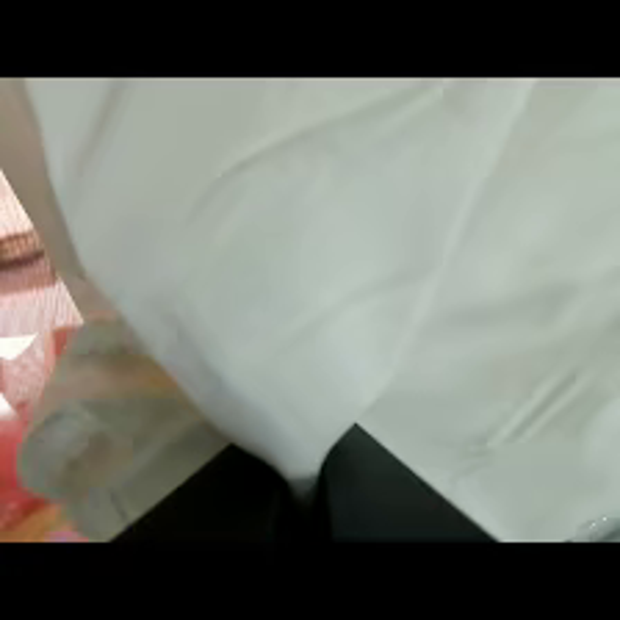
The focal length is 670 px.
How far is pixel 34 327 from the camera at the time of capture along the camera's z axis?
15.3 centimetres

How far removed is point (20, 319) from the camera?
151 millimetres
